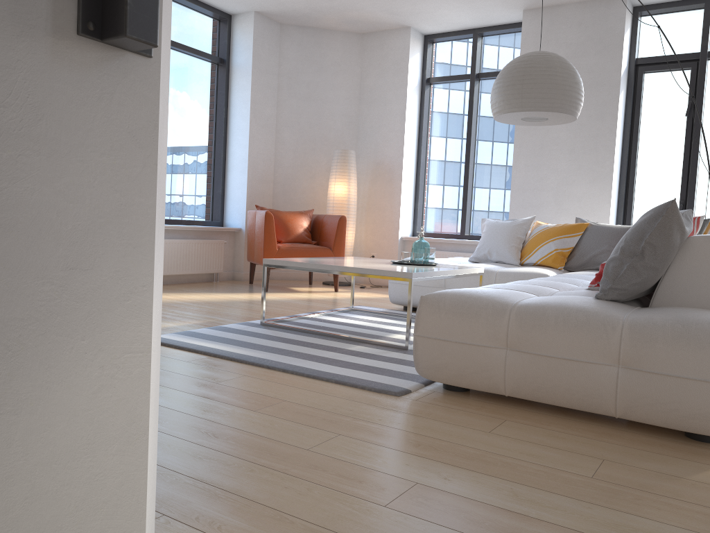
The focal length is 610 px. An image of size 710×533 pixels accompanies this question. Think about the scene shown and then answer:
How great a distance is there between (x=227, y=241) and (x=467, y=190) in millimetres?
2800

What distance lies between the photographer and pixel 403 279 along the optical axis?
3.44m

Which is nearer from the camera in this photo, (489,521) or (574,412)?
(489,521)

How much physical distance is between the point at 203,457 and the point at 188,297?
12.1ft

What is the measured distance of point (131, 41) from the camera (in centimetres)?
82

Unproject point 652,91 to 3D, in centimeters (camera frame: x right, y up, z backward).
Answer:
(297, 174, -613)

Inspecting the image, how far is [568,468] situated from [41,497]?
58.7 inches

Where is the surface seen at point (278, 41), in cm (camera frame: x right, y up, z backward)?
(-89, 262, -717)

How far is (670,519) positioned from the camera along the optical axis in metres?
1.52

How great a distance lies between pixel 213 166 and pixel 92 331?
21.3ft

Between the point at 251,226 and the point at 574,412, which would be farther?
the point at 251,226

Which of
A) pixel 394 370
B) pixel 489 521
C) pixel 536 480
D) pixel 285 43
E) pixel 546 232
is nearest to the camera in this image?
pixel 489 521

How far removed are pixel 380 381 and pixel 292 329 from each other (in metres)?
1.29

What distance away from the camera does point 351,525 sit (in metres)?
1.41

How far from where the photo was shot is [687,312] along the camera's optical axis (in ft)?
7.21

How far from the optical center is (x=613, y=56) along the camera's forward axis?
232 inches

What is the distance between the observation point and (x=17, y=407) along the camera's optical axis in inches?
30.6

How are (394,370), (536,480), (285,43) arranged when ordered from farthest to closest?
(285,43)
(394,370)
(536,480)

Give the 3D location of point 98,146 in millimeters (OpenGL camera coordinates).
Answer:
(-352, 164, -844)

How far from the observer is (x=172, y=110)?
21.5ft

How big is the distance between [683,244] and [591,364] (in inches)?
28.5

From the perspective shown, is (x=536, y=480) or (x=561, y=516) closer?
(x=561, y=516)

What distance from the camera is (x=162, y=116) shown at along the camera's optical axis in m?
0.97
